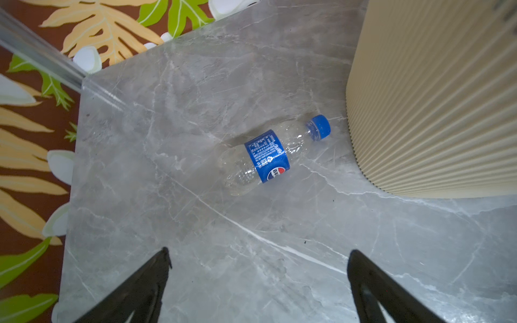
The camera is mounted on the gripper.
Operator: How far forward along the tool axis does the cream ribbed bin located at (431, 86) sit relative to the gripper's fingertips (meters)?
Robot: I'd say 0.049 meters.
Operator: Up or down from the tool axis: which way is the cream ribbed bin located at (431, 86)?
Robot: Move up.
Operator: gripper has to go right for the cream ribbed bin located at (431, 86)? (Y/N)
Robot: Y.
